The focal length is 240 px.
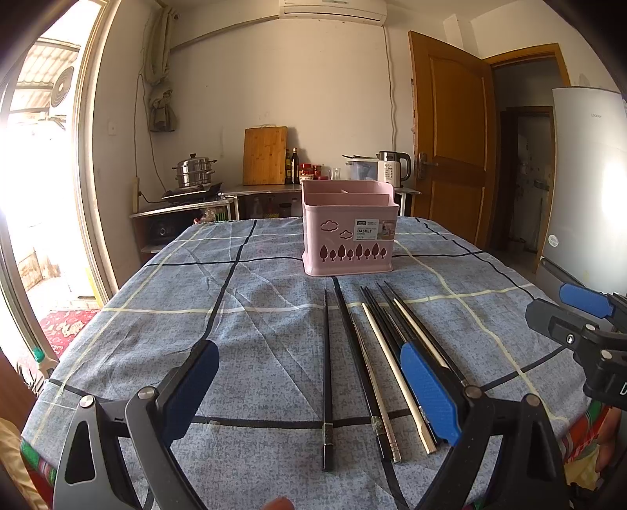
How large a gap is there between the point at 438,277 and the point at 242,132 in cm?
171.5

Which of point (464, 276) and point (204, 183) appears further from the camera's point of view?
point (204, 183)

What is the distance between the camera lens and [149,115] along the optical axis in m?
1.172

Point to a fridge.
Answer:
(588, 188)

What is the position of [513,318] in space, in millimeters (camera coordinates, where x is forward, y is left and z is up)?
(247, -289, -62)

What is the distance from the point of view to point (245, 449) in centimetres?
13.2

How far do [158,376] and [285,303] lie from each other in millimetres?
178

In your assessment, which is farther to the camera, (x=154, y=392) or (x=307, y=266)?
(x=307, y=266)

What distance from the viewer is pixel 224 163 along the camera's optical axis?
1.590 m

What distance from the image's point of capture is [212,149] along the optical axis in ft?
5.027

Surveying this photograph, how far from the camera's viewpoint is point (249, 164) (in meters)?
1.566

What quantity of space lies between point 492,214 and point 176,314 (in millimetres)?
2172

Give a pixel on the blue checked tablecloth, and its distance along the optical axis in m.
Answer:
(255, 334), 0.249 m

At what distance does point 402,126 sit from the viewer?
1539 millimetres

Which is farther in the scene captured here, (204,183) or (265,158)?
(265,158)

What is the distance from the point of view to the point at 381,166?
51.16 inches

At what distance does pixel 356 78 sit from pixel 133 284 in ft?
6.337

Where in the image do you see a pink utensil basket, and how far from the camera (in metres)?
(350,232), 0.355 metres

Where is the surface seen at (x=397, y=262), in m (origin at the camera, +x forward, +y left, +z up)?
(0.420, -0.158, 0.022)

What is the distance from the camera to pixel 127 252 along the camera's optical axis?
1211mm
